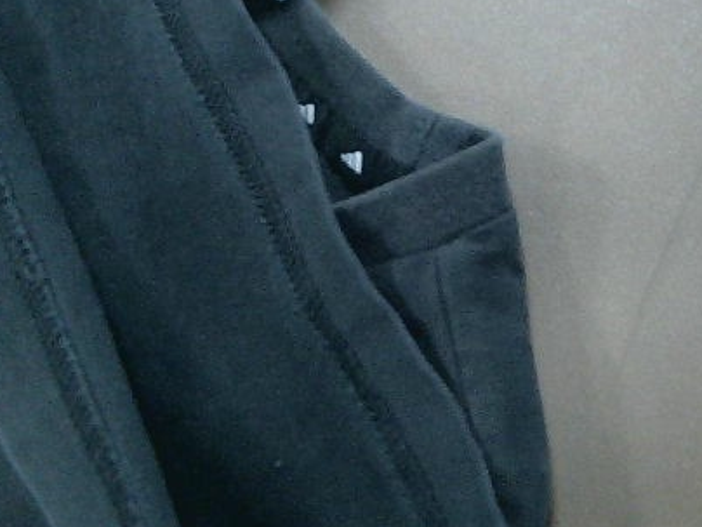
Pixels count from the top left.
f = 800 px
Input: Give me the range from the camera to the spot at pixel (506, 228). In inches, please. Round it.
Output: 6in
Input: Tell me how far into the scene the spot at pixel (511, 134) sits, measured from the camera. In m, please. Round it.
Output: 0.17m
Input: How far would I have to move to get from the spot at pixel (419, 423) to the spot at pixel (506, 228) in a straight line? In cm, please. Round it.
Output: 4cm
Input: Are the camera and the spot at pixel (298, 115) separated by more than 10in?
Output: nope
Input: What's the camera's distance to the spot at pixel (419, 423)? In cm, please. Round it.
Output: 16cm
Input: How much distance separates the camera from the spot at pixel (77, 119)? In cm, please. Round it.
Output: 20cm
